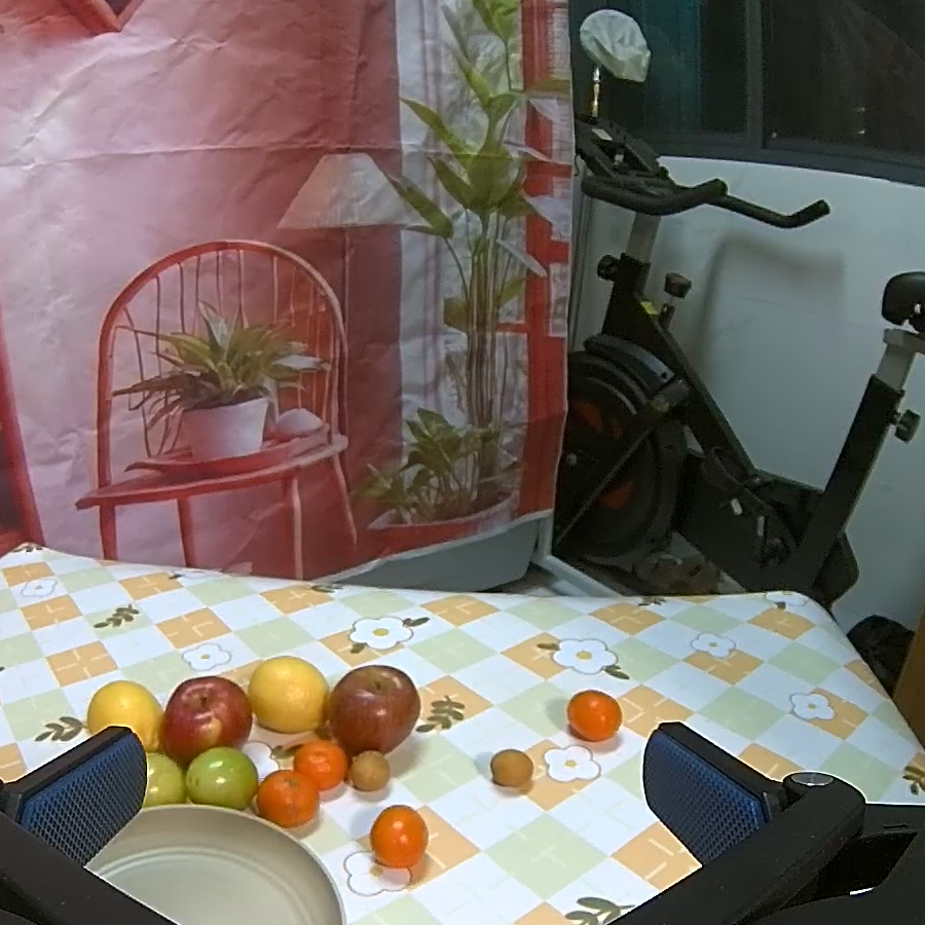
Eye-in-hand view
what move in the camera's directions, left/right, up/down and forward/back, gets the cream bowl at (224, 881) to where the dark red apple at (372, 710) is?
right 8.7 cm, up 8.9 cm, forward 9.0 cm
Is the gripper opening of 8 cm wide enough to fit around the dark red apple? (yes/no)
yes
